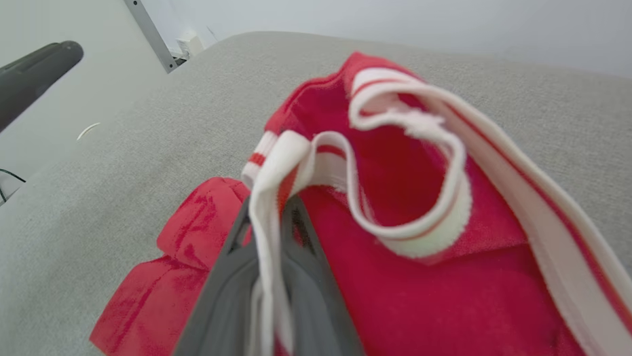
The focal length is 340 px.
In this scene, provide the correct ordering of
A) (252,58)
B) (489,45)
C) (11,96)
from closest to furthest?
(11,96) → (252,58) → (489,45)

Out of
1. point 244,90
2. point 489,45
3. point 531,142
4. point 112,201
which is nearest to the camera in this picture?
point 531,142

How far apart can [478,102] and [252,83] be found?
0.249 meters

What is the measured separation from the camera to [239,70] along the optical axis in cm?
44.4

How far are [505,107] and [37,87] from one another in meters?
0.267

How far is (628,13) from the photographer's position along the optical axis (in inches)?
17.24

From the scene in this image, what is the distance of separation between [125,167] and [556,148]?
37.7 centimetres

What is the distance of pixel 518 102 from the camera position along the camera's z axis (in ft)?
0.769

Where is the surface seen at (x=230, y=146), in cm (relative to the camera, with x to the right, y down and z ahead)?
(-8.1, -3.0, 30.8)

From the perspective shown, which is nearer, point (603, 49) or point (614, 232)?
point (614, 232)

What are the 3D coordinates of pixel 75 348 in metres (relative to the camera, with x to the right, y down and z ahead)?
(-0.164, 0.117, 0.205)

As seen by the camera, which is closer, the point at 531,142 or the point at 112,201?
the point at 531,142

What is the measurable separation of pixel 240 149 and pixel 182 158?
0.073 metres

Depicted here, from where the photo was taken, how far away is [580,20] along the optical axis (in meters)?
0.475

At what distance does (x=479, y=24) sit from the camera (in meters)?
0.554

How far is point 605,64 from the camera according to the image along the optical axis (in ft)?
1.607

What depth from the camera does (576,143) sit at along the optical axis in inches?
7.78

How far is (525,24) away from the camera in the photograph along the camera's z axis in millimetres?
518

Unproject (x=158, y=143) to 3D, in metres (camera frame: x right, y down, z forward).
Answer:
(-0.182, -0.040, 0.367)

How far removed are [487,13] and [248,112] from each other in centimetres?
42.6

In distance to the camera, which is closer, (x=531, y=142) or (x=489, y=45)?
(x=531, y=142)

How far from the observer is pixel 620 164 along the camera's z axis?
0.594 feet

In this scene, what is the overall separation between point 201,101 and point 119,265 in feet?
0.761
